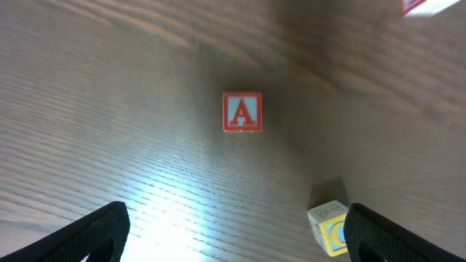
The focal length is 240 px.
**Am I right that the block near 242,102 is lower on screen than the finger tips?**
no

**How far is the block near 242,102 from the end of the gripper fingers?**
~4.1 inches

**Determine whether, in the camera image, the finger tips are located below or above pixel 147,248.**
above

